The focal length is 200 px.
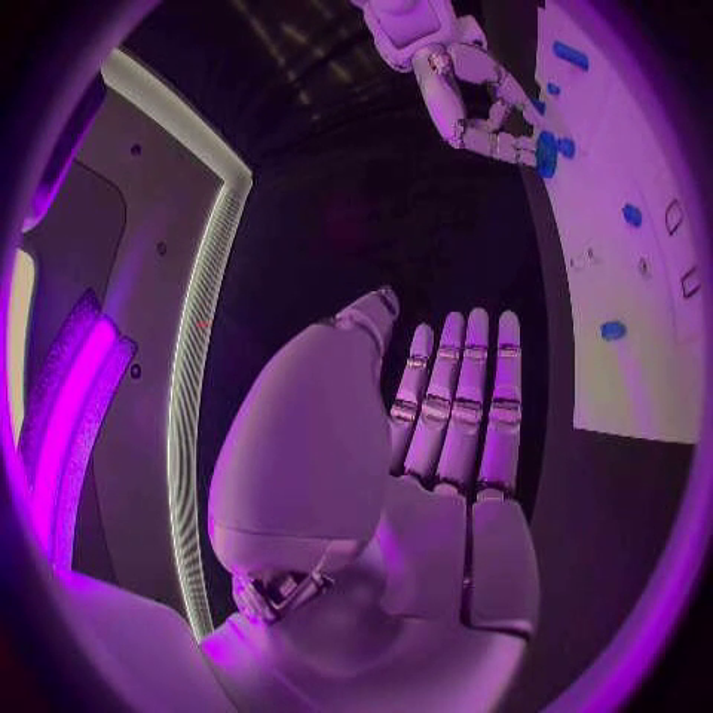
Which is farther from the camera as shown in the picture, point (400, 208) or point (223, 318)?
point (223, 318)

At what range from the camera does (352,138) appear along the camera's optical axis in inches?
37.20

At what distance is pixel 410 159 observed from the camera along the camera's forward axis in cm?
75.4

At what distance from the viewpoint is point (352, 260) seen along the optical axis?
2.658 feet

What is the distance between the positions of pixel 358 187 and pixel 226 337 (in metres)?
1.09

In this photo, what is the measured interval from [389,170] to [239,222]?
1.31 meters

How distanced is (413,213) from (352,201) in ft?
1.06

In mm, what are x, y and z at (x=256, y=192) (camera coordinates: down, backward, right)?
(-1113, -1350, -867)

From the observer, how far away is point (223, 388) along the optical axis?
3.598 feet

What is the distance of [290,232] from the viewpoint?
1.03 m

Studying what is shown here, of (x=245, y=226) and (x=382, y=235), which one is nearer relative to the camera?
(x=382, y=235)

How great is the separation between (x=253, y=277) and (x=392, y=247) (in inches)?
34.91

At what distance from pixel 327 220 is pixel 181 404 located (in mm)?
1467

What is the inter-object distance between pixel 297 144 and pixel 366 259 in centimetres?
119.9

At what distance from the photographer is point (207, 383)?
119.2 centimetres

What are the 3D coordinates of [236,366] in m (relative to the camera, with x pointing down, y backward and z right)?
(0.044, -1.059, -0.721)

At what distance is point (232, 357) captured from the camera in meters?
1.10

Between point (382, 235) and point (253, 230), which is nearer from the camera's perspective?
point (382, 235)

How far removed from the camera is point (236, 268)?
4.093ft

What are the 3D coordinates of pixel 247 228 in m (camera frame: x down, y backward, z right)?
(-0.796, -1.289, -0.860)

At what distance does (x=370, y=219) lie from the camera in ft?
2.63
